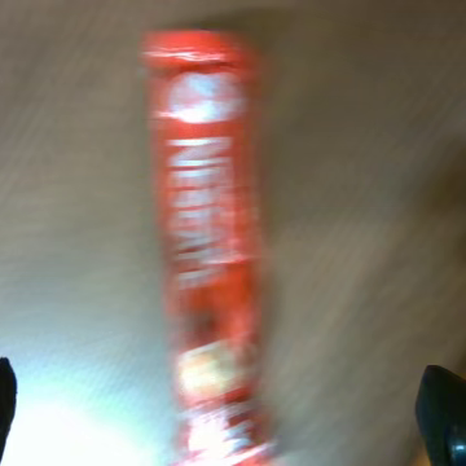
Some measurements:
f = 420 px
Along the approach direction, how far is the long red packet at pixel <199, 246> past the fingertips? roughly 5.3 cm
